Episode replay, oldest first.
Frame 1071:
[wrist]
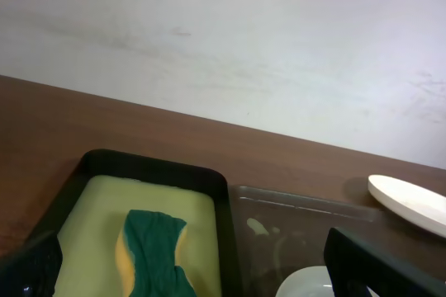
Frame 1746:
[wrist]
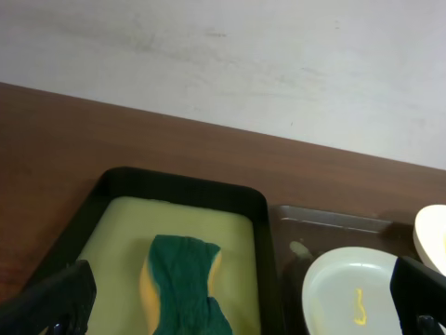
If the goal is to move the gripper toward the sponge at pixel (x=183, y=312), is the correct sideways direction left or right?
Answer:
left
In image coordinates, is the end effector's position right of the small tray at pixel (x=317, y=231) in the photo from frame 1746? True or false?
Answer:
false
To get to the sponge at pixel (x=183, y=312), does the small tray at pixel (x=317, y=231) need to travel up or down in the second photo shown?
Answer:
down
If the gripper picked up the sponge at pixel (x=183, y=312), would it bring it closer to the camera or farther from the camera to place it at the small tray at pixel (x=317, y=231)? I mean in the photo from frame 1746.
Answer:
farther
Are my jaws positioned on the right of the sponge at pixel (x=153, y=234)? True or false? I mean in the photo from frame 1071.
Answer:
true
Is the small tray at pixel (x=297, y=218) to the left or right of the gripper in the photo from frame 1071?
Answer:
right
